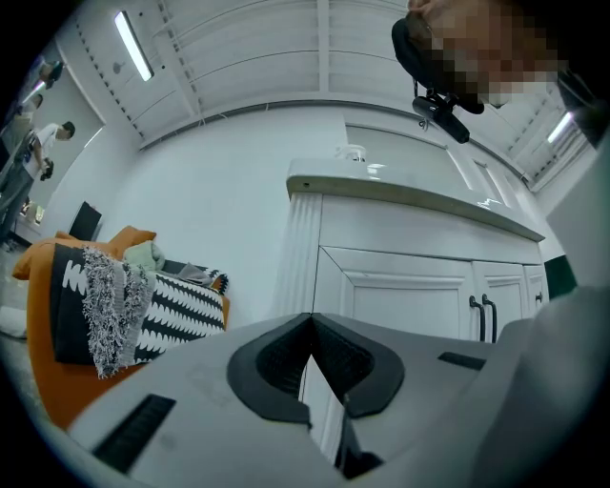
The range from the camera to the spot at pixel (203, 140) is 133.3 cm.
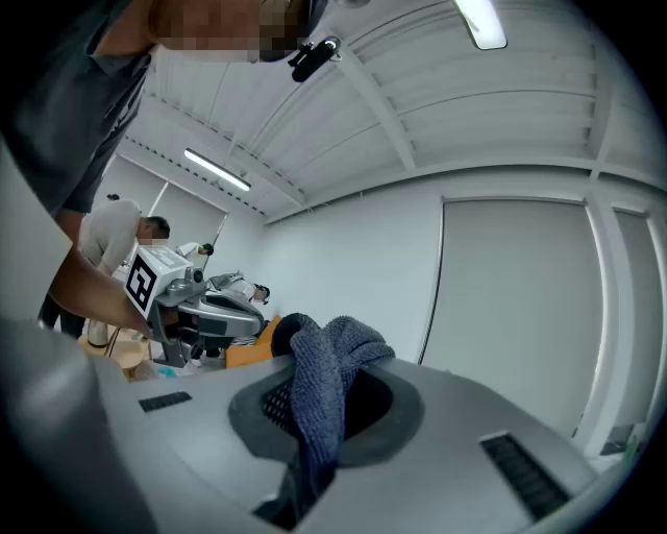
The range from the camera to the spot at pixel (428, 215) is 132.8 cm.
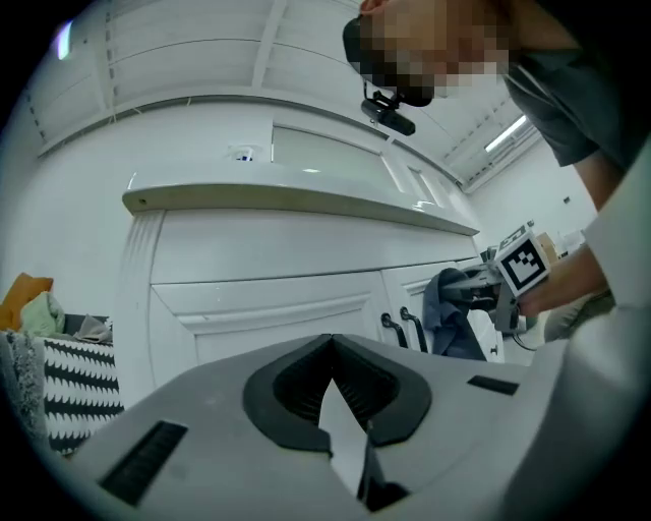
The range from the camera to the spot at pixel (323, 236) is 21.2 cm.
